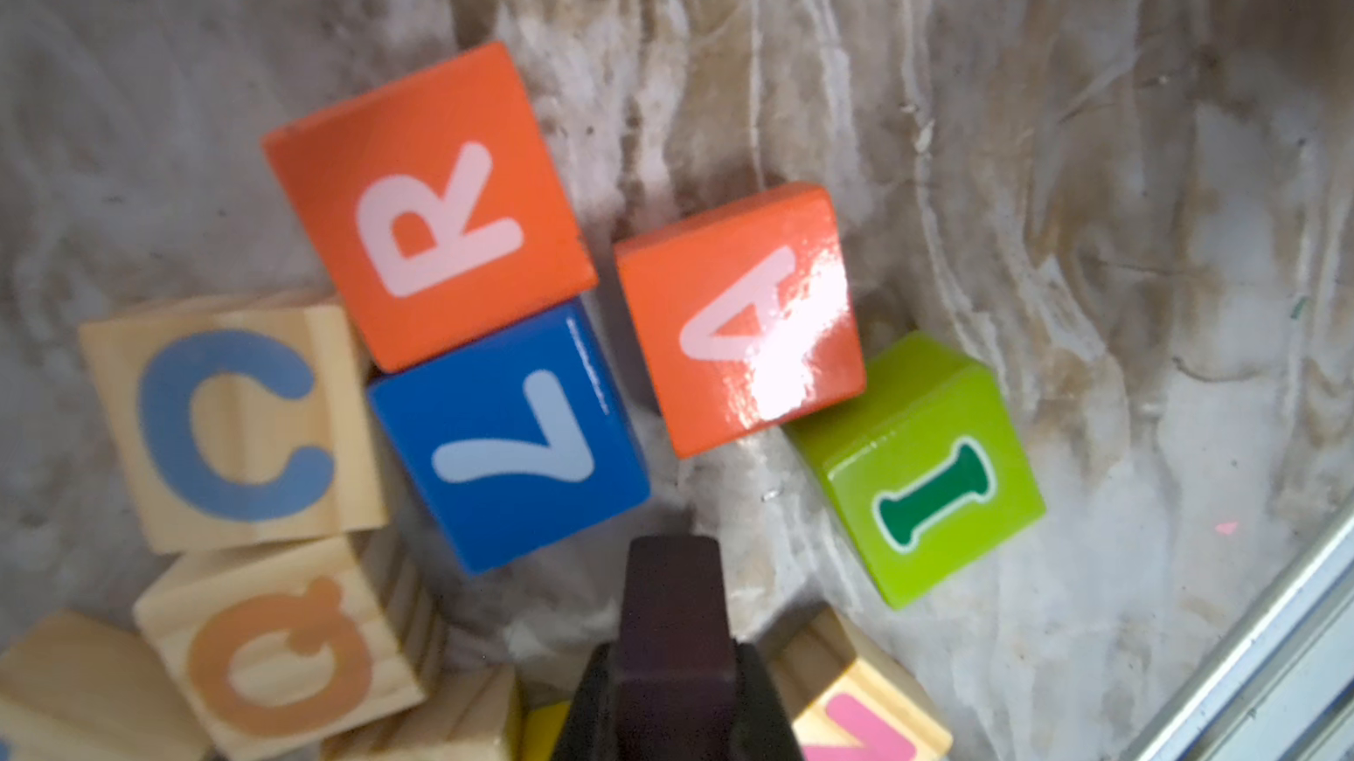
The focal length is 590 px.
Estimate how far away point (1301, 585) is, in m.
0.13
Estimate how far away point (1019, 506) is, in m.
0.09
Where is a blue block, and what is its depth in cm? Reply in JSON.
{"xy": [506, 424], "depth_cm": 8.0}
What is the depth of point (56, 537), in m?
0.09
